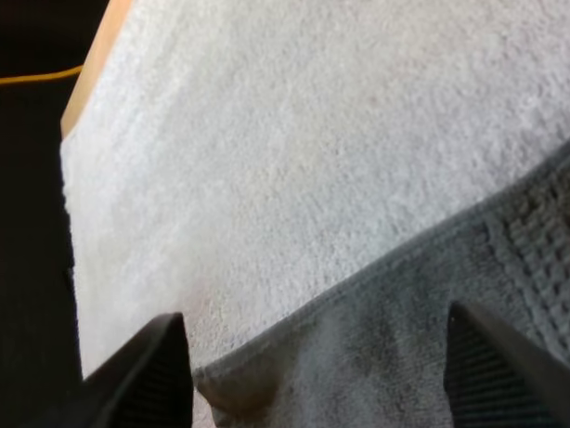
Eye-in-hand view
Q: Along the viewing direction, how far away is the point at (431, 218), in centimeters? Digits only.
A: 20.5
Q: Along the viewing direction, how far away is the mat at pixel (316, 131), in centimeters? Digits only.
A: 26.3
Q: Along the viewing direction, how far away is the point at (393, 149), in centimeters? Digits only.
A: 22.0
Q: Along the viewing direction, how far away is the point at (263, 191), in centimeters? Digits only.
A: 30.2
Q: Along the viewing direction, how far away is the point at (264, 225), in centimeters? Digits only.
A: 30.1
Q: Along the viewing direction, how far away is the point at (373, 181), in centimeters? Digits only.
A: 22.9
